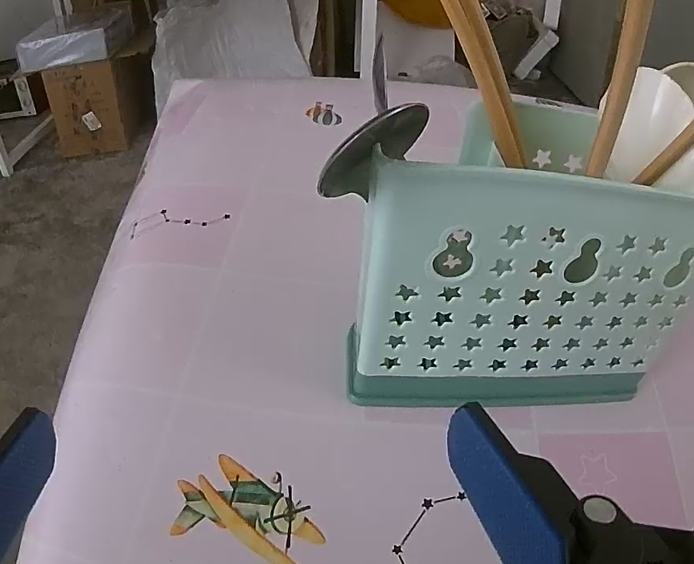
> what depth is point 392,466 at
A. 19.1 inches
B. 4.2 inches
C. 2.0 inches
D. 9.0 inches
D
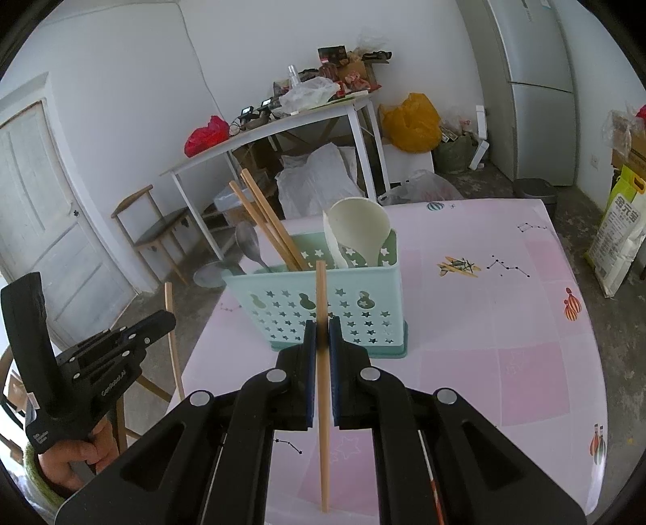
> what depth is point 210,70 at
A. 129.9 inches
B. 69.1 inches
B
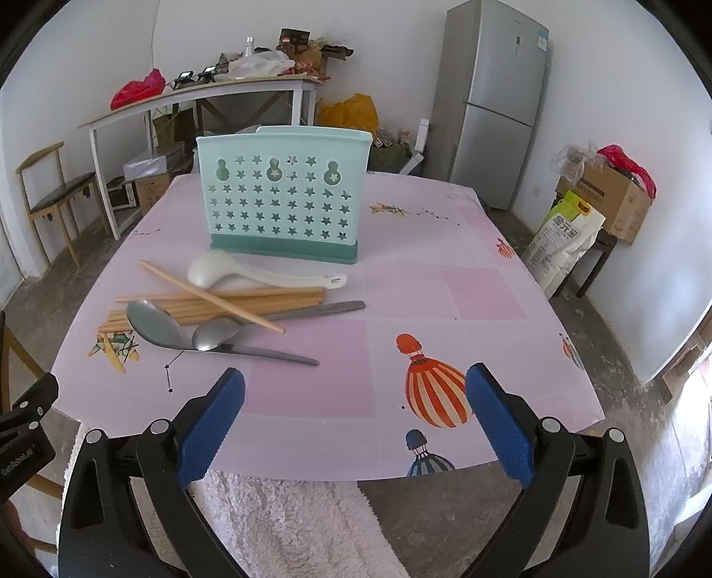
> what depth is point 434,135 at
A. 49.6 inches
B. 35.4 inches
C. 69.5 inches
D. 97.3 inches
C
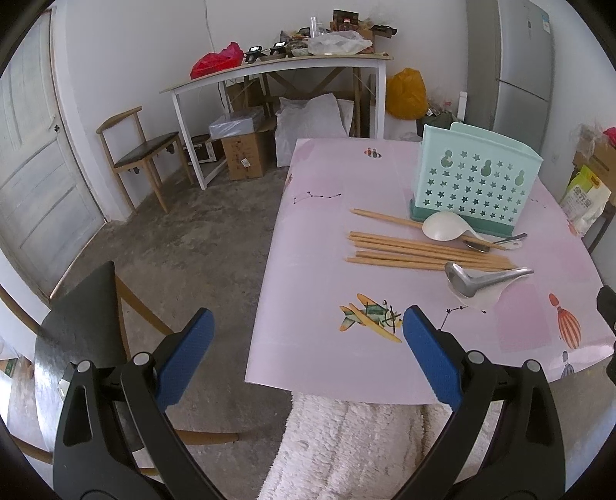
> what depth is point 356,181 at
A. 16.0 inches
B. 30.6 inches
A
